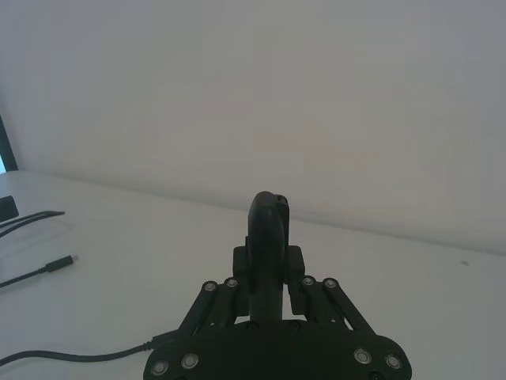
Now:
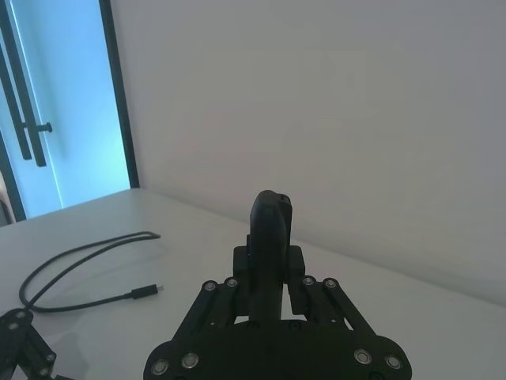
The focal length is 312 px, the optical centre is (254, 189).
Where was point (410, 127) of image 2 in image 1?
[278, 102]
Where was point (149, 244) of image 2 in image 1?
[51, 221]
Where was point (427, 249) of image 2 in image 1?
[296, 196]
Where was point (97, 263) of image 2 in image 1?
out of view
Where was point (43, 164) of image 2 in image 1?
out of view
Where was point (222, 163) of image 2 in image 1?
[116, 137]
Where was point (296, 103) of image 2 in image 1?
[184, 79]
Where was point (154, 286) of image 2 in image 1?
[69, 257]
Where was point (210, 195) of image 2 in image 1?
[106, 170]
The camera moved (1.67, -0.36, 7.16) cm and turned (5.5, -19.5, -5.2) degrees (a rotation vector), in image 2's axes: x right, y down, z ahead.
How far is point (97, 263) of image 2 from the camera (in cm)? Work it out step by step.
In image 1: out of view, so can't triangulate
Depth by eye ≈ 43.1 cm
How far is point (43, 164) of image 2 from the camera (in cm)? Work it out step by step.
In image 1: out of view, so can't triangulate
Depth by eye ≈ 129.3 cm
